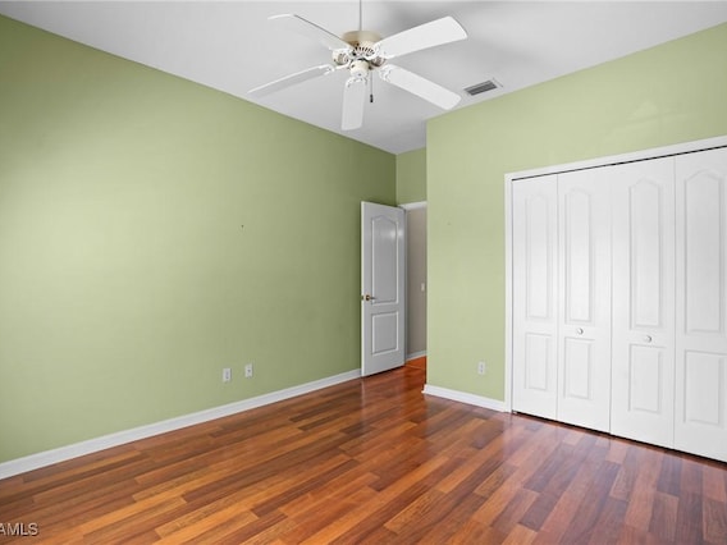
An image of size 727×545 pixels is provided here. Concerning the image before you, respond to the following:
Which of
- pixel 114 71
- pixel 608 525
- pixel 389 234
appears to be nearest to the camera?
pixel 608 525

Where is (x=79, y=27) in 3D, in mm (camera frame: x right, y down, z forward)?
(-1903, -1645, 2649)

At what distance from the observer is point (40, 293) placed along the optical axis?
8.70 feet

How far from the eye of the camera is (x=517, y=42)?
9.40 ft

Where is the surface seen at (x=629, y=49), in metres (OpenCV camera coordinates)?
(1.97, -1.66, 2.97)

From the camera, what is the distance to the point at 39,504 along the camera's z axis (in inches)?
88.0

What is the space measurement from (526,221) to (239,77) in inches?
110

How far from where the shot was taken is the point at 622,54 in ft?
9.98

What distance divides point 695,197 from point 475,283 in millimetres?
1770

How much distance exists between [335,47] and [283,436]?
2.76 meters

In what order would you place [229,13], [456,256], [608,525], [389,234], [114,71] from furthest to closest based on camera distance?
[389,234]
[456,256]
[114,71]
[229,13]
[608,525]

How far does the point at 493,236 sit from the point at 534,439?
5.87ft

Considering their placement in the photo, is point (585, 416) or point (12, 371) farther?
point (585, 416)

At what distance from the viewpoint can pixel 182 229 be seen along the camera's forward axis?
3368 mm

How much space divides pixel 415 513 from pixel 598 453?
1.57 meters

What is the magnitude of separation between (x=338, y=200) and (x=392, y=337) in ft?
6.35

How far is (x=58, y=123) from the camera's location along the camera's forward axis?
2725 mm

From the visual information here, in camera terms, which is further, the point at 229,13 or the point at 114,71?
the point at 114,71

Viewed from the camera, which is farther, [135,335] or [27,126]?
[135,335]

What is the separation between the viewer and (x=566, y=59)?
10.2 feet

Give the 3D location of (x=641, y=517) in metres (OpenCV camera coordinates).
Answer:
(1.47, 1.29, 2.11)

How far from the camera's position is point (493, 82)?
345cm

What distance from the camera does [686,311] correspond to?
2824 millimetres
